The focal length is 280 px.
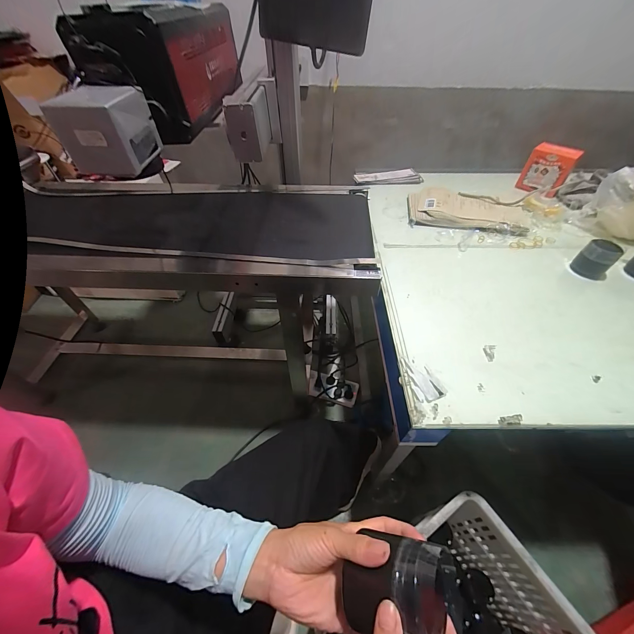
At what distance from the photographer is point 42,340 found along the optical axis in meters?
1.042

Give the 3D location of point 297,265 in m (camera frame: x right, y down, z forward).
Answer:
(-0.040, -0.104, 0.565)

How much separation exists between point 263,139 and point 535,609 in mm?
1284

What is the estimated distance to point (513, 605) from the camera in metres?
0.622

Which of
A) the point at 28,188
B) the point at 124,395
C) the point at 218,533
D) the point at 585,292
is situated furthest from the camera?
the point at 124,395

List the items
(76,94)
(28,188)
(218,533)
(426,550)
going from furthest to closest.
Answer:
(28,188) > (76,94) > (218,533) > (426,550)

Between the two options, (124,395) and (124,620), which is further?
(124,395)

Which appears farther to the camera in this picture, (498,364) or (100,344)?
(100,344)

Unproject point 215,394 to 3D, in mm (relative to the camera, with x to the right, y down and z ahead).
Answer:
(-400, 304, 1093)

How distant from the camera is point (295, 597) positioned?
0.230m

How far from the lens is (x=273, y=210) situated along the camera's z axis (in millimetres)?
693

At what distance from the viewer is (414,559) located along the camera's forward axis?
0.728ft

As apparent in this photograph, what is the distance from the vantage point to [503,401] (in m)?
0.466

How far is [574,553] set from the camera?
0.772m

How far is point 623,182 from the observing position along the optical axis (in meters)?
0.671

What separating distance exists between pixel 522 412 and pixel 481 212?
0.586m

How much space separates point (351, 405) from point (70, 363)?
3.495ft

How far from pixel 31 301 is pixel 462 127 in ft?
6.748

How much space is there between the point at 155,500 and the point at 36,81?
1390mm

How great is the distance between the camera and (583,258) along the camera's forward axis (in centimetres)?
64.5

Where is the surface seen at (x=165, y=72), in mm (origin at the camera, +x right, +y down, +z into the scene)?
(-262, -423, 482)

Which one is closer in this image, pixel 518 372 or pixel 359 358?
pixel 518 372

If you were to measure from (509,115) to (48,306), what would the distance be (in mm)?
2200
